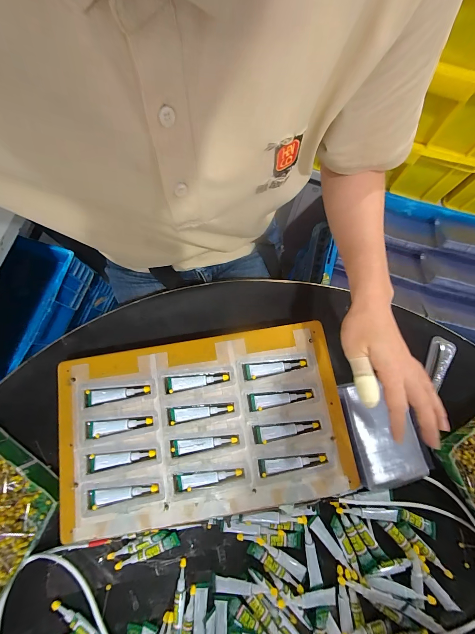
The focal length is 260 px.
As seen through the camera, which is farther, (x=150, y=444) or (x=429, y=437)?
(x=150, y=444)

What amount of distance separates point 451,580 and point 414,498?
0.348 feet

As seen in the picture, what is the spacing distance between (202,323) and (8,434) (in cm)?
32.5

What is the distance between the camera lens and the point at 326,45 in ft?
0.533

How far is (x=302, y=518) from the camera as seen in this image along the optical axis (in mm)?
353

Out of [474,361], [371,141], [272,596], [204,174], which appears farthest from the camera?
[474,361]

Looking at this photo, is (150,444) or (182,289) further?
(182,289)

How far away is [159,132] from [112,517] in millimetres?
423

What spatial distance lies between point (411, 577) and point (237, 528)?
23.6 centimetres

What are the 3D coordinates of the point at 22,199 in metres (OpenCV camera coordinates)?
(-0.197, -0.108, 0.236)

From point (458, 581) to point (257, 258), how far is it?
551mm

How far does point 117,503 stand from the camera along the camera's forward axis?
333 millimetres

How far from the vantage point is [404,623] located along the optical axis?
33.0 cm

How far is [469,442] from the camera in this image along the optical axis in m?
0.368

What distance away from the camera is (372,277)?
0.281 metres

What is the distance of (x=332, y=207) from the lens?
33.3 cm

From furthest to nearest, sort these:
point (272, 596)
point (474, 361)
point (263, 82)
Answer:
point (474, 361) → point (272, 596) → point (263, 82)

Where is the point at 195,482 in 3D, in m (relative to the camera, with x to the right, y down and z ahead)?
(-0.056, 0.217, 0.339)

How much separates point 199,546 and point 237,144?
47.8cm

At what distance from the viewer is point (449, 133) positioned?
1.748ft

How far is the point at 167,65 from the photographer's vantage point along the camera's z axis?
0.478 feet

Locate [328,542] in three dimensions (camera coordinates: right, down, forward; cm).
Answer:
(12.3, 30.5, 35.1)

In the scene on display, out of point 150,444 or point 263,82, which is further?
point 150,444
